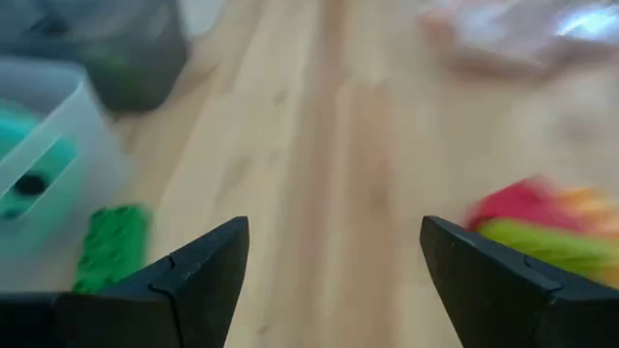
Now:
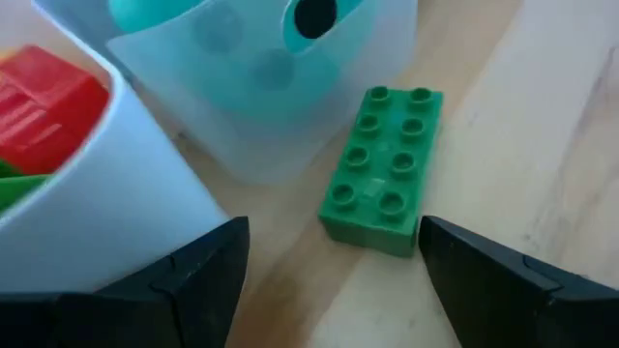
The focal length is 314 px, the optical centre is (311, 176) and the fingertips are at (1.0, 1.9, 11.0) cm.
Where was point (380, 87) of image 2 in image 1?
[100, 209]
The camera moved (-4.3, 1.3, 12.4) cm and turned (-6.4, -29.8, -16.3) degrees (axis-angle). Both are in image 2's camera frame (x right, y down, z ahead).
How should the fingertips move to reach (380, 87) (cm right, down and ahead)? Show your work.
Match in image 1: (100, 209)
Lens distortion: small
With the camera's turn undone = (100, 209) rotated by (6.4, 29.8, 16.3) degrees = (291, 142)
Parallax in x = 291 − 380 = -89 px
Pixels from centre = 291 − 311 = -20 px
Depth = (focal length × move right − pixels from centre × move ahead) ÷ parallax = (314 × (-4.3) − (-20) × 12.4) ÷ (-89) = (-1350.2 − (-248)) ÷ (-89) = -1102.2 ÷ (-89) = 12.4 cm
Right of the camera = (x − centre x) × depth ÷ focal length = (380 − 311) × 12.4 ÷ 314 = 2.7 cm
Down from the camera = (y − centre y) × depth ÷ focal length = (87 − 176) × 12.4 ÷ 314 = -3.5 cm
Offset = (right, down, depth) − fingertips = (2.7, -3.5, 12.4) − (1.0, 1.9, 11.0) = (1.7, -5.4, 1.4) cm
Between the fingers? no
